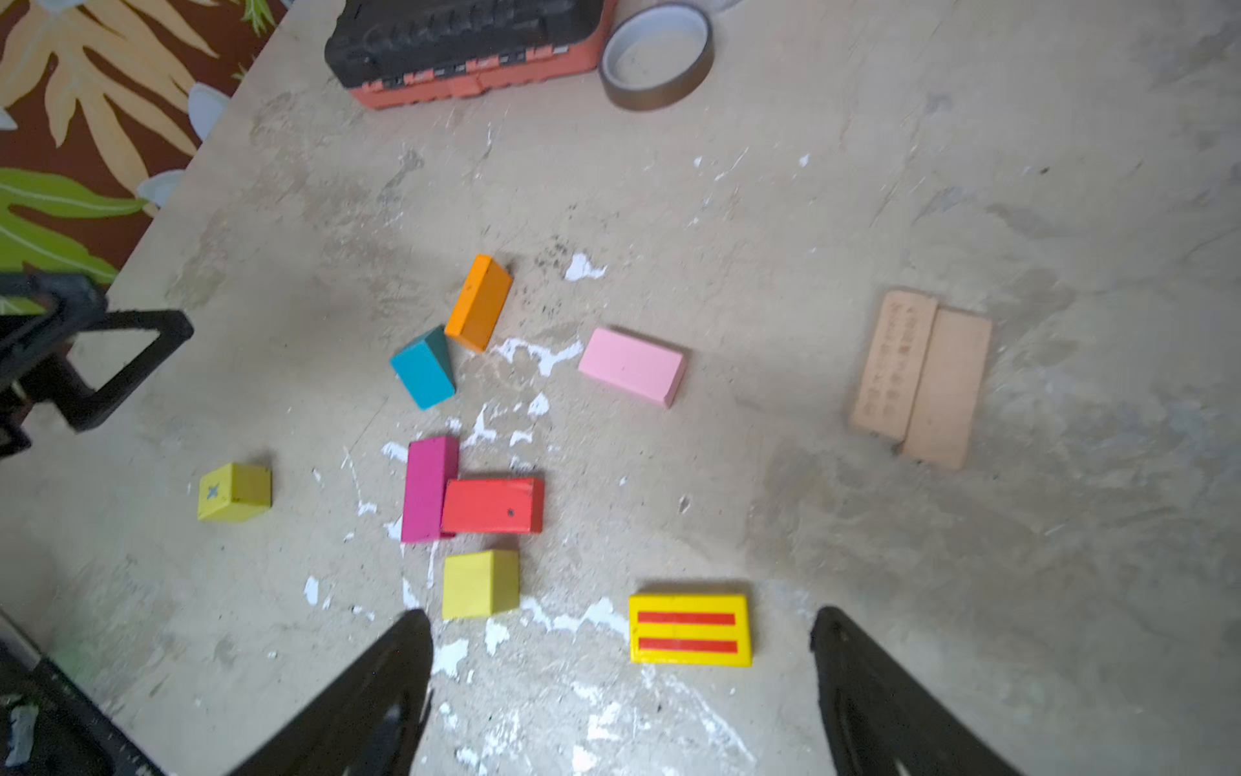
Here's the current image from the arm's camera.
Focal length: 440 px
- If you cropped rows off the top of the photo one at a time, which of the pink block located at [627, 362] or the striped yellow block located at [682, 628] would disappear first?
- the pink block
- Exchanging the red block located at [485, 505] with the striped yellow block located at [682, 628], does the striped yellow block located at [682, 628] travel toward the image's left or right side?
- left
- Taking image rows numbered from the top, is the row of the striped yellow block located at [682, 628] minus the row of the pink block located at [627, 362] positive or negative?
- positive
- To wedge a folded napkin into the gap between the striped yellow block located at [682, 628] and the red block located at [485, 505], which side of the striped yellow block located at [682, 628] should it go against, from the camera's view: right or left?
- left
